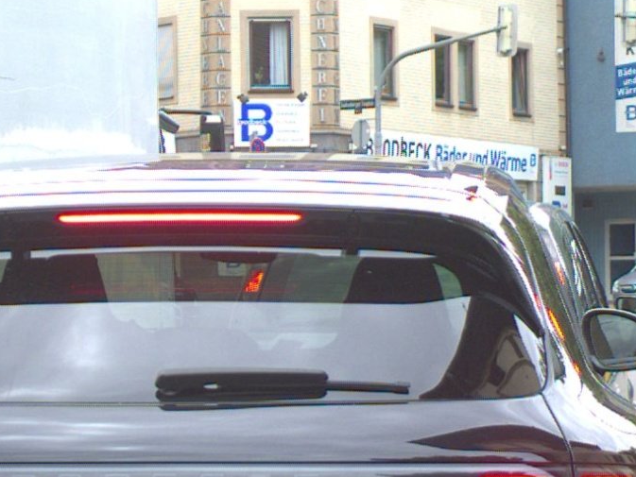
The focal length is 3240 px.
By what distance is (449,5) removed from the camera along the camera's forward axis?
72658mm

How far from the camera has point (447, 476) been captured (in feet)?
18.2

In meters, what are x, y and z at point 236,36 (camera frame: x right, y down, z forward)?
(-1.74, -4.28, 69.07)

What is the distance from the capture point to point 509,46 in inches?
2959

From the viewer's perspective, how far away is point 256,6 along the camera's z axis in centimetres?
6900

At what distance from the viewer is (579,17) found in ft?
257

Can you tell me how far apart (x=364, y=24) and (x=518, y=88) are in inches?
286

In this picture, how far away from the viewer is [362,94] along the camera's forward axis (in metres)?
69.2

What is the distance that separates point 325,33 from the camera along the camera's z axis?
227 feet

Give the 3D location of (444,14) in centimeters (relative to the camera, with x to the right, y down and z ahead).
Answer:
(283, -497, 7256)

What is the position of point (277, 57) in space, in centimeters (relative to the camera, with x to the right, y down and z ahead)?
(-86, -384, 6903)

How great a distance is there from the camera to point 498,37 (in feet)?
246

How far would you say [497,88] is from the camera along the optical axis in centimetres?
7498

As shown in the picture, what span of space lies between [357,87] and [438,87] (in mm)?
3498
